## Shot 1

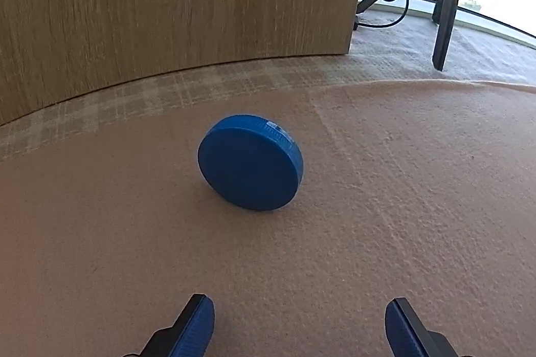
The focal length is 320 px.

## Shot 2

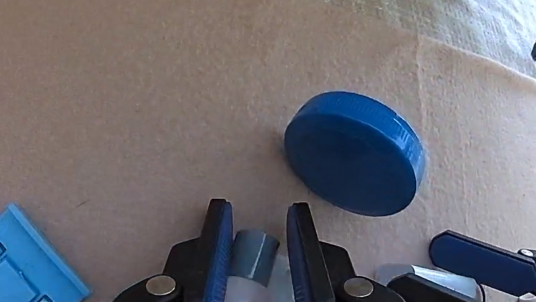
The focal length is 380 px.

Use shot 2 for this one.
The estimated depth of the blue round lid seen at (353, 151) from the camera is 11.6 centimetres.
